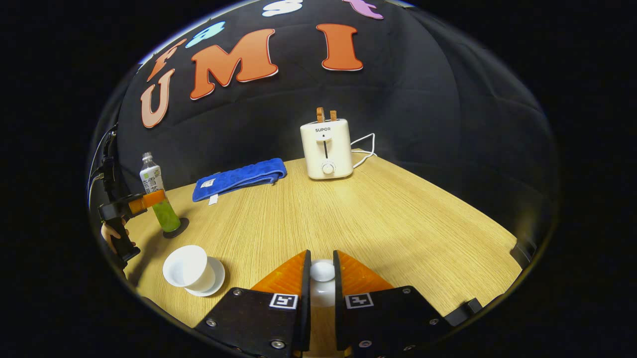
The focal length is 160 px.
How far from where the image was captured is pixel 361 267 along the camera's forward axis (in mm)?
107

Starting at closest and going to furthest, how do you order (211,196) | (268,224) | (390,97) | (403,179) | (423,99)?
(268,224), (403,179), (211,196), (423,99), (390,97)

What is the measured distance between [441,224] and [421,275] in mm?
119

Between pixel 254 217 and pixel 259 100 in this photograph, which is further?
pixel 259 100

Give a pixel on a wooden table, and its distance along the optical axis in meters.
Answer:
[398,219], 0.247 meters

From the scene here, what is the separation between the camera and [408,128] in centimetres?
61.8

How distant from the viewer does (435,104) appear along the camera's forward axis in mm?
477

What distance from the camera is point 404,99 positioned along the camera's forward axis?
564 mm

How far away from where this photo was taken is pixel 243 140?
0.608 meters

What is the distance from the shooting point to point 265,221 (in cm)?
30.7

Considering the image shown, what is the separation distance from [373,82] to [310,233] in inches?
28.80

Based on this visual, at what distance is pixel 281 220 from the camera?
30.5 cm

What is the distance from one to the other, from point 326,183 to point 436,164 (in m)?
0.551

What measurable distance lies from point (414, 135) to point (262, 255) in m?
0.763

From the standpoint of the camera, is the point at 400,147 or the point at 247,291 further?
the point at 400,147

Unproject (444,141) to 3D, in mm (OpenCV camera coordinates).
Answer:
(552, -213, 525)

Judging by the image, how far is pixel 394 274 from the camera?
14.8 cm

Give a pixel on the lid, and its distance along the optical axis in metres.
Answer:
[322,271], 0.117 metres

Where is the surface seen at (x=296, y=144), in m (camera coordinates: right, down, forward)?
(-0.099, -0.195, 0.675)
